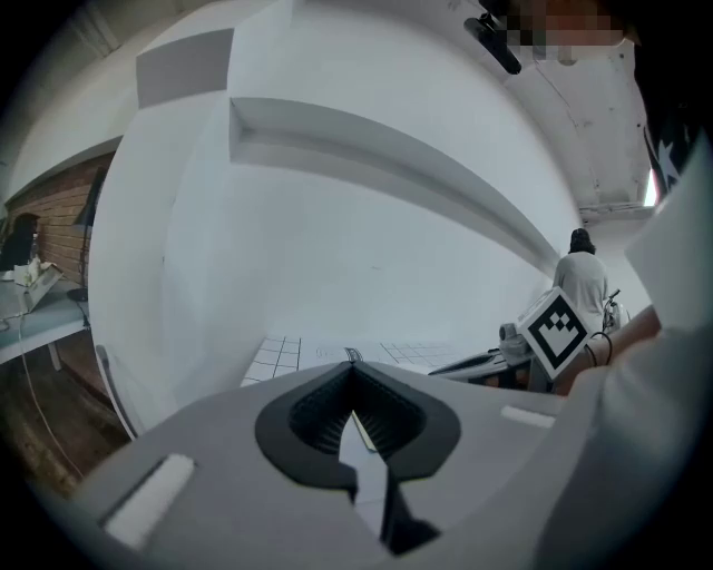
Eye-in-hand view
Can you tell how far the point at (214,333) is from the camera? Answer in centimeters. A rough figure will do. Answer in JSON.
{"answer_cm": 47}
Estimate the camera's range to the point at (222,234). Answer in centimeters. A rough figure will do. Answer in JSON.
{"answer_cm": 45}
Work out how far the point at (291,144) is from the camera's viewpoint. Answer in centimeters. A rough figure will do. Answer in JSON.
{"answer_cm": 48}
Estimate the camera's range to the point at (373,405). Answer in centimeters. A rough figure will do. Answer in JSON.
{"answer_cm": 8}
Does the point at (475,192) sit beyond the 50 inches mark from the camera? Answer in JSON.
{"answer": false}
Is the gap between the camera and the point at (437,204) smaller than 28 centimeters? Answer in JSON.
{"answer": false}
